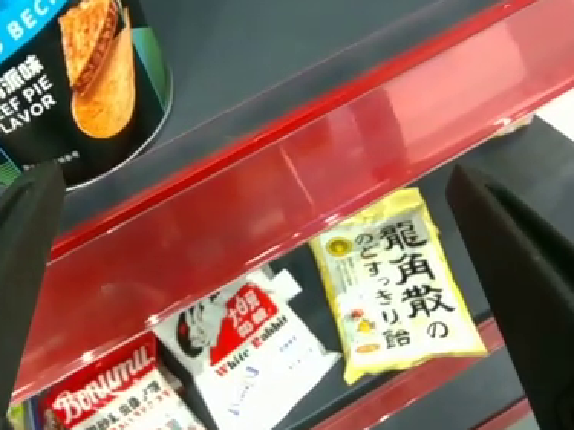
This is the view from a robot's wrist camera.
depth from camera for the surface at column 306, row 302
552 millimetres
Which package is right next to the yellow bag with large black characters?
The White Rabbit bag
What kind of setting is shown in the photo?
It looks like a store-style shelf unit with dark shelves and shiny red front edges.
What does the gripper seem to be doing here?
It seems to be reaching toward packaged snacks and sweets, perhaps to pick one up or place one.
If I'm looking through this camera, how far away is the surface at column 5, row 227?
94 millimetres
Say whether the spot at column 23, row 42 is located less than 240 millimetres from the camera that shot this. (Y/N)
Y
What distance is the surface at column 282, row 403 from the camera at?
498 millimetres
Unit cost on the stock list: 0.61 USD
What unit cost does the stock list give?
0.61 USD
